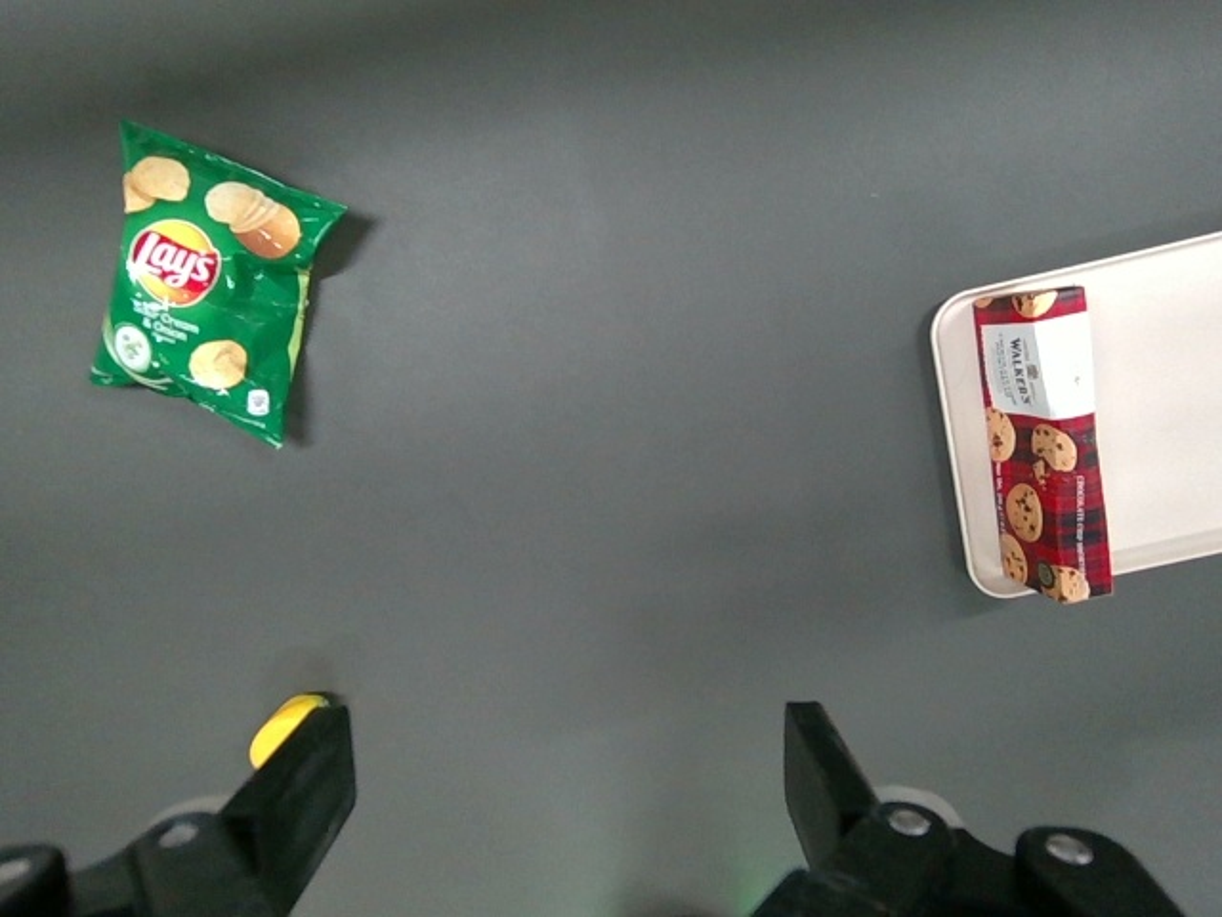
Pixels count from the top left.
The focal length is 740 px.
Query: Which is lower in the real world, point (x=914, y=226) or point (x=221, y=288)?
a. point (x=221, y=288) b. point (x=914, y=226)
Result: b
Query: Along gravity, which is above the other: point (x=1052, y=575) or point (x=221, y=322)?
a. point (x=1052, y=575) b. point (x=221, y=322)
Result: a
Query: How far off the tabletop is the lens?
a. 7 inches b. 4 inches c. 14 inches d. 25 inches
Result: d
